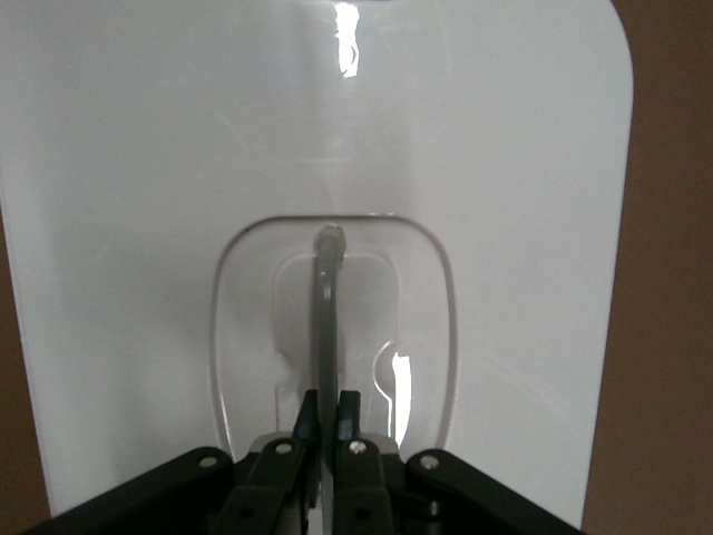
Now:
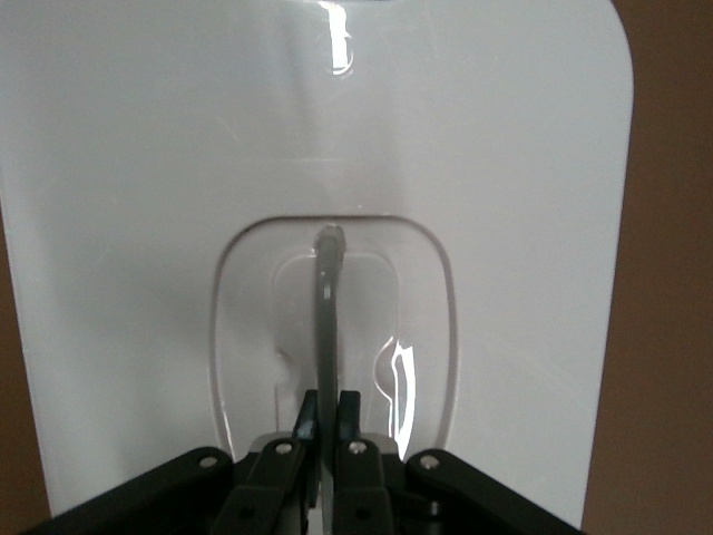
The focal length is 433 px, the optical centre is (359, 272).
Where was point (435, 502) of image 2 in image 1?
on the gripper
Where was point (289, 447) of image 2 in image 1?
on the gripper
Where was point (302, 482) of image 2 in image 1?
on the gripper
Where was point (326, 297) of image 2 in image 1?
moved
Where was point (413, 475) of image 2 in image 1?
on the gripper
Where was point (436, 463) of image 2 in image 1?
on the gripper
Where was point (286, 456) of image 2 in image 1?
on the gripper
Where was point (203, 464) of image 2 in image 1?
on the gripper
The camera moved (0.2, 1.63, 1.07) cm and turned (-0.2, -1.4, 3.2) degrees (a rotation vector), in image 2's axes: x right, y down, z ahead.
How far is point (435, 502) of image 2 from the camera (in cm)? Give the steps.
Match in image 1: it moves with the camera, so can't triangulate
Depth ≈ 10.4 cm
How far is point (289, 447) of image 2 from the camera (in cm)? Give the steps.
Match in image 1: it moves with the camera, so can't triangulate
Depth ≈ 11.9 cm
